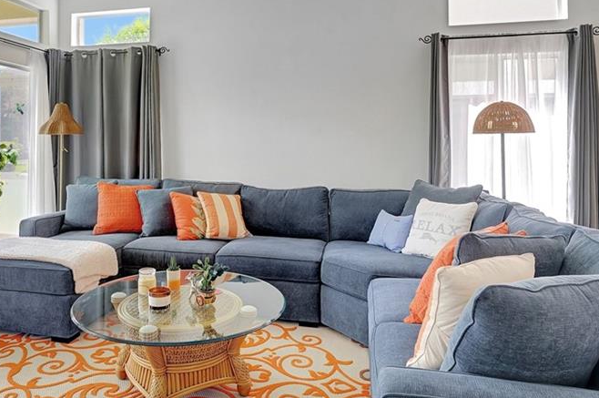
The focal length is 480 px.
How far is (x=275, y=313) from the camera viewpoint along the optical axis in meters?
2.25

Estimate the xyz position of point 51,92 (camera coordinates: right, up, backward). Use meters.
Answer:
(-2.47, 1.06, -4.47)

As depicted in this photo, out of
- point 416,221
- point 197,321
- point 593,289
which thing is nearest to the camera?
point 593,289

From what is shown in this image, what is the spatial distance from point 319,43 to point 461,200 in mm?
1969

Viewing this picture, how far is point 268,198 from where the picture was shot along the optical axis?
153 inches

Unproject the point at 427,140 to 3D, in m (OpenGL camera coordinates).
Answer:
(1.10, 0.52, -4.29)

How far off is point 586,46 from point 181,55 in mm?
3440

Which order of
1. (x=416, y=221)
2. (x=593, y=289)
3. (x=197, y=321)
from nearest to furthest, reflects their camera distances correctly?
(x=593, y=289) → (x=197, y=321) → (x=416, y=221)

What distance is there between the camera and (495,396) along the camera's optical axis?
1173 millimetres

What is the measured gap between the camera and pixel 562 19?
4094 mm

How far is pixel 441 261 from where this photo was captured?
6.75ft

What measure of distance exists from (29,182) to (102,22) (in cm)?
181

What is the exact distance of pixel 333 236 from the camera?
12.3ft

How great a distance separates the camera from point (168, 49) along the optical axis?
4519 millimetres

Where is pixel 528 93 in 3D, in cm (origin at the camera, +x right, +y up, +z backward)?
(186, 88, -411)

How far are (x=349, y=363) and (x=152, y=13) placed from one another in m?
3.70

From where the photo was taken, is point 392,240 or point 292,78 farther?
point 292,78

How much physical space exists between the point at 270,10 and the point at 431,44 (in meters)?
1.47

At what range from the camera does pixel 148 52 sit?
4.40 meters

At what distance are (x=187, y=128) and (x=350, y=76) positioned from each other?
1.63 metres

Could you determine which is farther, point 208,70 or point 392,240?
point 208,70

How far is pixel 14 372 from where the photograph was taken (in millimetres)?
2403
